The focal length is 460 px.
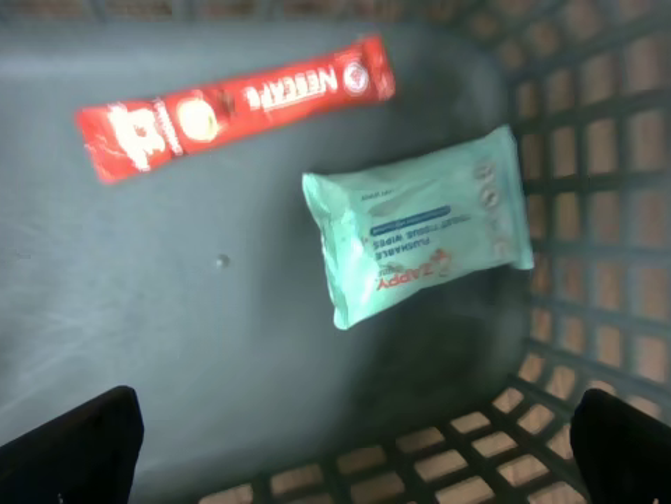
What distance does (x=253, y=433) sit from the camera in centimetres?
24.9

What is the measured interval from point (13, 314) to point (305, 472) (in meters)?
0.16

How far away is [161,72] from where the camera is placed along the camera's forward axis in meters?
0.22

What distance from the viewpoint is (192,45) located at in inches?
8.70

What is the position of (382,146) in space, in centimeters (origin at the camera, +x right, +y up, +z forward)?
(2.7, 5.9, 25.5)

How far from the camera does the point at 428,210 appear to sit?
245mm

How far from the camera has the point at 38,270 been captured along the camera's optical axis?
0.21 metres

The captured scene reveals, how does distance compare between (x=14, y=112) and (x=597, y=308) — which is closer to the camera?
(x=14, y=112)

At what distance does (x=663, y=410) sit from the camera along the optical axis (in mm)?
207

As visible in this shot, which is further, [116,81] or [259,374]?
[259,374]

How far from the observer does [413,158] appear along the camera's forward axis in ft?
0.83

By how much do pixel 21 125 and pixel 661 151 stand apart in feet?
0.95

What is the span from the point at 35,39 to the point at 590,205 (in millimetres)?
281

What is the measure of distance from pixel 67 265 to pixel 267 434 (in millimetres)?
134

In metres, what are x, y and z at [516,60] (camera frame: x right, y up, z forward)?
(0.104, 0.110, 0.256)

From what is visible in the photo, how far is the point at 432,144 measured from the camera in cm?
26.3

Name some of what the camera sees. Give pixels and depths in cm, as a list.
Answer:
- red stick (236, 109): 22.9 cm
- wipes (420, 226): 24.4 cm
- basket (645, 282): 21.5 cm
